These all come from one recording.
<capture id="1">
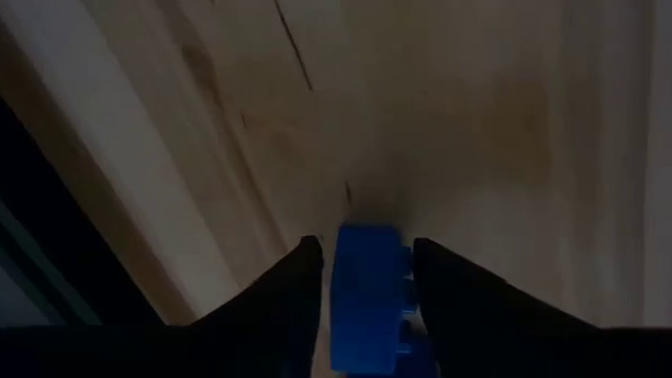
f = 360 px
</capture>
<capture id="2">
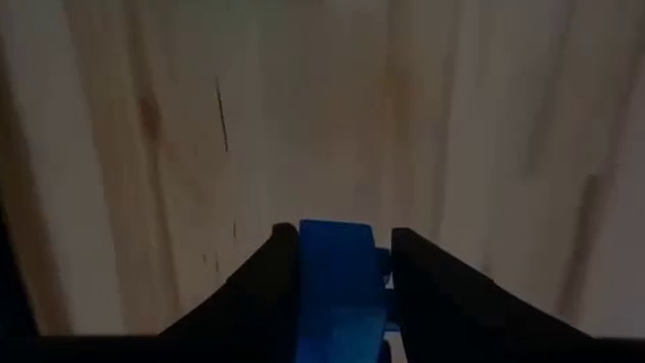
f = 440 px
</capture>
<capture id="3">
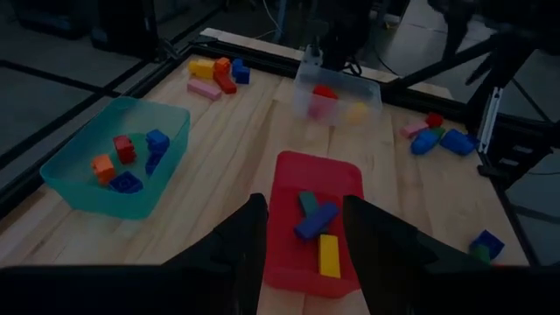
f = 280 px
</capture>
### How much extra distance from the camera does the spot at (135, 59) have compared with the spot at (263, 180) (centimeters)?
184.4 centimetres

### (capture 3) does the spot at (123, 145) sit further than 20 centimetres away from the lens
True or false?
true

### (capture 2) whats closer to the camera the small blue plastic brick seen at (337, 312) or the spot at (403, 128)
the small blue plastic brick seen at (337, 312)

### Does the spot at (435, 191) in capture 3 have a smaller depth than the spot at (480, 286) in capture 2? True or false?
false

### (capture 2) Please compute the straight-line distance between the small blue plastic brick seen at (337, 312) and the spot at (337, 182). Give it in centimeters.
9.6 centimetres

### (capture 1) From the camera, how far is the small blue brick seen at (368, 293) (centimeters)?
9.3 centimetres

